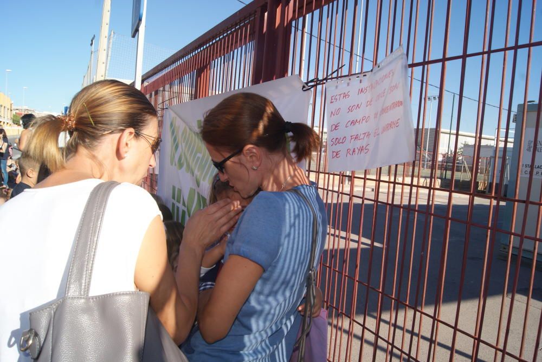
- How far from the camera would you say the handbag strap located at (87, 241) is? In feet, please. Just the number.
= 2.7
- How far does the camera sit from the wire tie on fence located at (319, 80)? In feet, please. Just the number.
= 5.0
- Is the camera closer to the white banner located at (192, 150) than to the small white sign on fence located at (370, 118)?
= No
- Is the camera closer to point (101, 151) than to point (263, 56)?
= Yes
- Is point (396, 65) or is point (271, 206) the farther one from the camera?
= point (396, 65)
